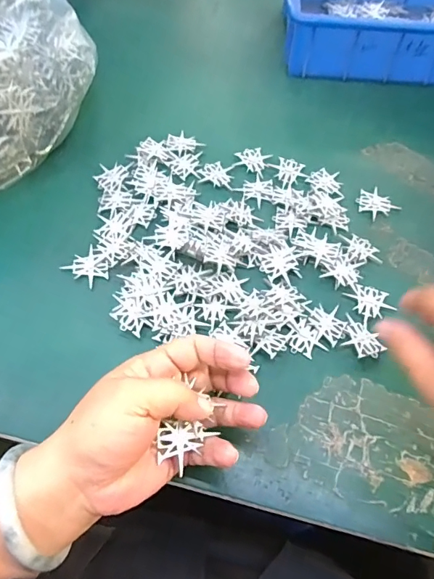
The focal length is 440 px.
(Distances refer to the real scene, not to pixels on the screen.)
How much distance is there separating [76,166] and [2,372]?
20.8cm

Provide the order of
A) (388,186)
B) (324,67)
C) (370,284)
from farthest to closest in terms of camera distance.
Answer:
1. (324,67)
2. (388,186)
3. (370,284)

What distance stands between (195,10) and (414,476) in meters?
0.595

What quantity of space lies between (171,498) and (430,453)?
20.1cm

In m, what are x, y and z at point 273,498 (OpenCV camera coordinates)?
(0.038, 0.139, 0.290)

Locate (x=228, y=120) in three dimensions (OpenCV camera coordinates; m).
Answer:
(0.012, -0.180, 0.466)

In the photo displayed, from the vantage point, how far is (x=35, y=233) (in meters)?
0.382

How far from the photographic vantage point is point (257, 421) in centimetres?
26.7

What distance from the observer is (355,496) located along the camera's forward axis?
29.2 centimetres

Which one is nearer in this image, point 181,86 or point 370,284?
point 370,284

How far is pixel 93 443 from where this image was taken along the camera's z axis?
221 mm

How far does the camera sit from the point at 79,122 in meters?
0.449

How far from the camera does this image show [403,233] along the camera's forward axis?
402mm

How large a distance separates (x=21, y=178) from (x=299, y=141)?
0.914ft

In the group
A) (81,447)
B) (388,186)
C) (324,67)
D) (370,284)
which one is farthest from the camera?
(324,67)

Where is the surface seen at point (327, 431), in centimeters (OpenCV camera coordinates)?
(7.9, 10.1, 31.2)

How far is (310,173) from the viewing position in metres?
0.429

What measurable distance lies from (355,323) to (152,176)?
227mm

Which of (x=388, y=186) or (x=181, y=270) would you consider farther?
(x=388, y=186)

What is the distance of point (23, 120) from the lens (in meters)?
0.358

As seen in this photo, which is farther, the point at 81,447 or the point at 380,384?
the point at 380,384

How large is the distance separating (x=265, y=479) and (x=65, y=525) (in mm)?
129

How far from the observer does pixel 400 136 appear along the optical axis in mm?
461
